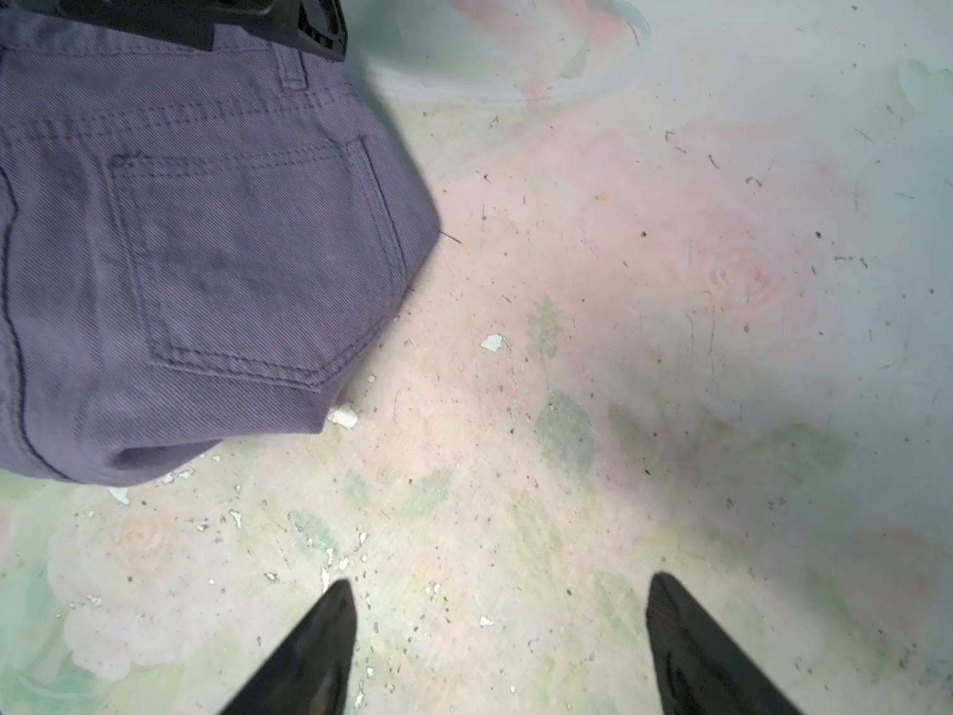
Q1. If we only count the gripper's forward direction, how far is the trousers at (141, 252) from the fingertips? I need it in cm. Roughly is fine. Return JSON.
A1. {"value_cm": 12}

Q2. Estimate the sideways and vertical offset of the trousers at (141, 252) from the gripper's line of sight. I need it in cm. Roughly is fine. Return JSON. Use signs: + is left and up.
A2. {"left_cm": 15, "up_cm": 4}

